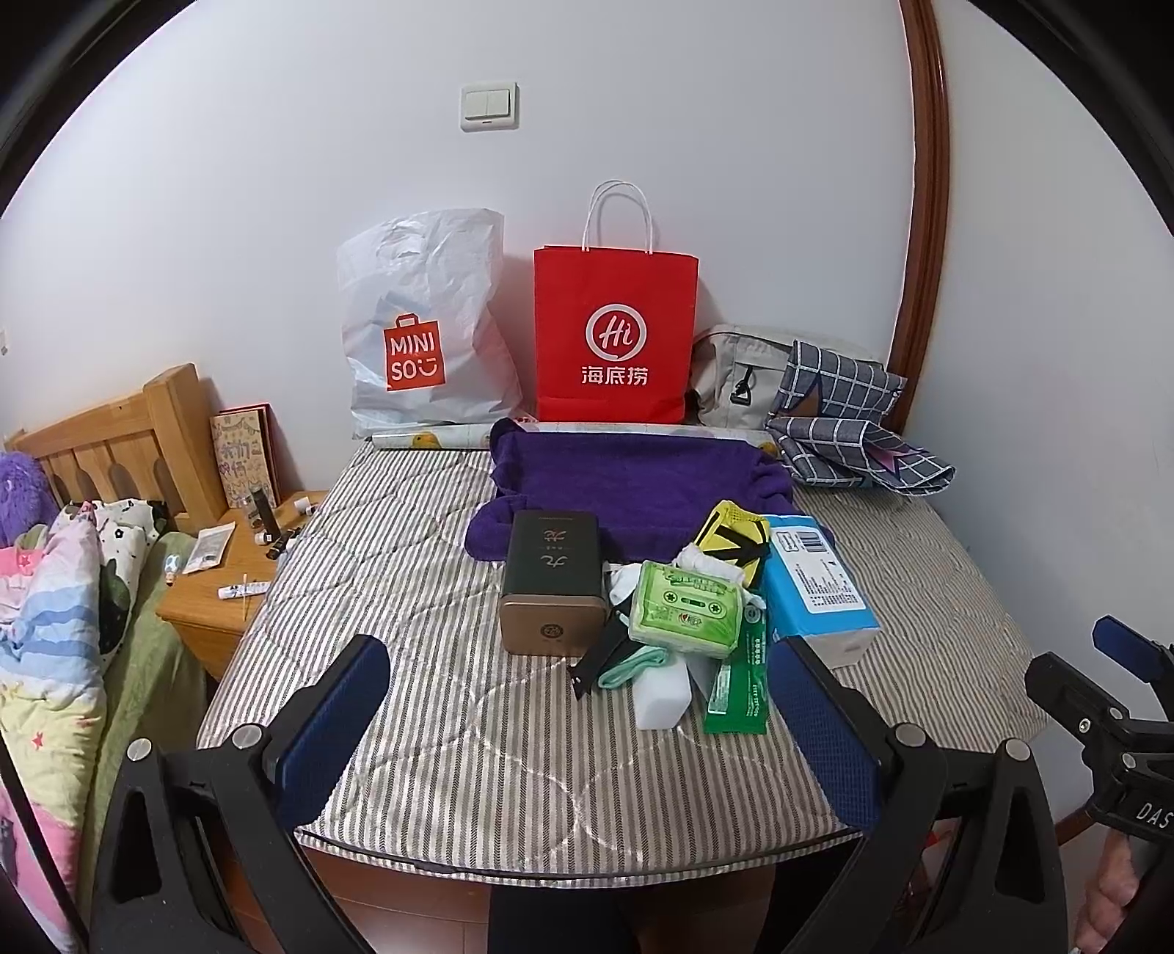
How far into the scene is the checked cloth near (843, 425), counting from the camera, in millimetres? Around 495 millimetres.
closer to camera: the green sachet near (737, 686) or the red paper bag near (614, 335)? I'd say the green sachet.
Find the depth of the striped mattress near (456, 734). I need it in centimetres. Approximately 29.7 centimetres.
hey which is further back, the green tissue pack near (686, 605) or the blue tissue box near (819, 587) The blue tissue box sits farther back.
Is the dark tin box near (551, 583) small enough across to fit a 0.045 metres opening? no
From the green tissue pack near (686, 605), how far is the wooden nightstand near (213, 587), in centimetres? They're about 77.6 centimetres apart.
